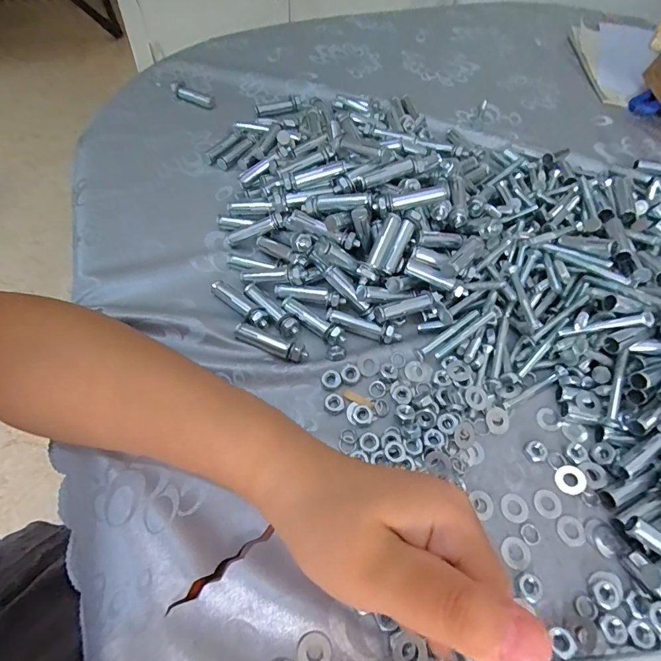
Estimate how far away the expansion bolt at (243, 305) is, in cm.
30.9
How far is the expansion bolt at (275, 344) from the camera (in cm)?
29.2
